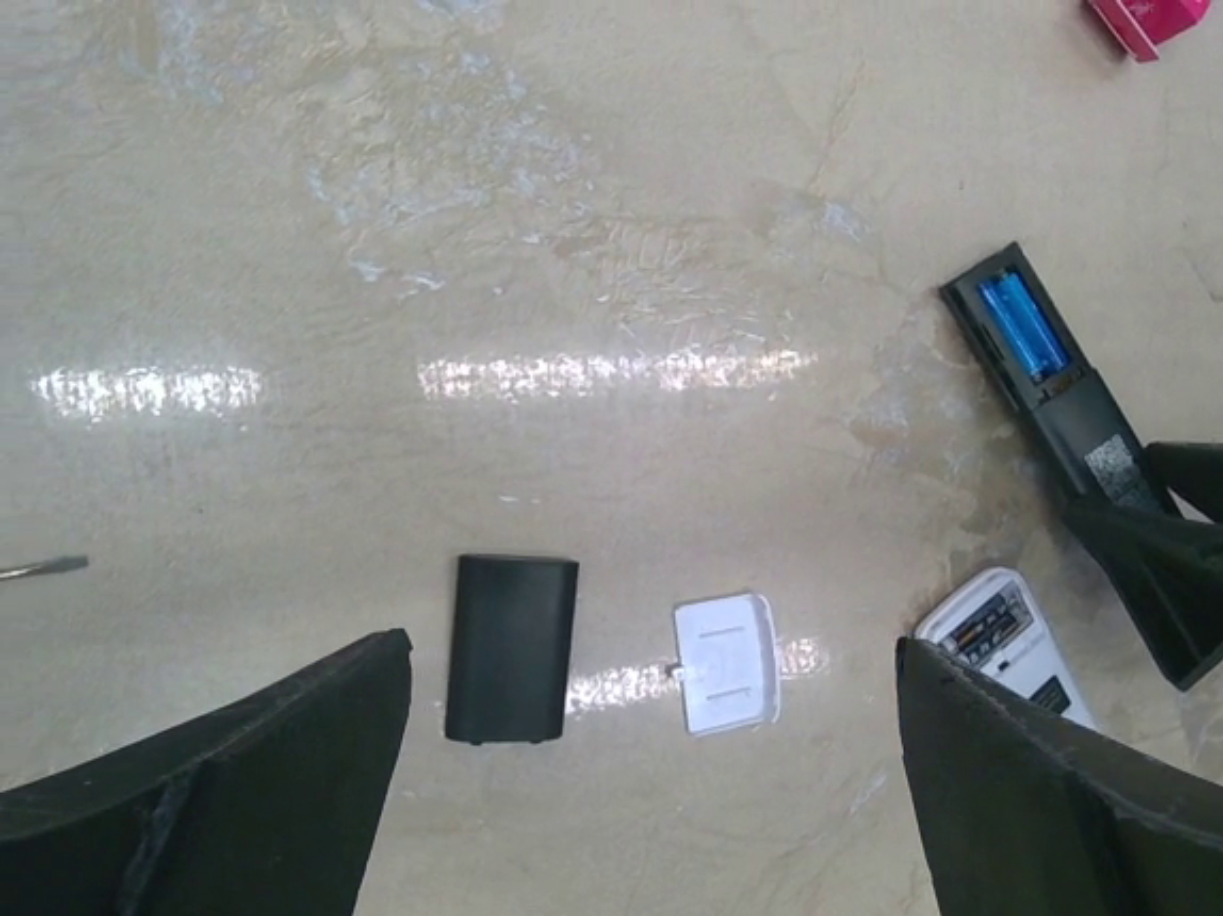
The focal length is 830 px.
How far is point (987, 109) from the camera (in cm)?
34.1
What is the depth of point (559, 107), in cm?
27.9
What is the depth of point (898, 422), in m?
0.33
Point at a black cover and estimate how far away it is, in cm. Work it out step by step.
Position in the image: (514, 601)
Opposite edges: (503, 741), (519, 558)
Size in pixels = sqrt((519 - 503)^2 + (741 - 558)^2) = 184 px
Real size: about 6.1 cm
Depth = focal length * real size / size in pixels = 830 * 6.1 / 184 = 27.5 cm
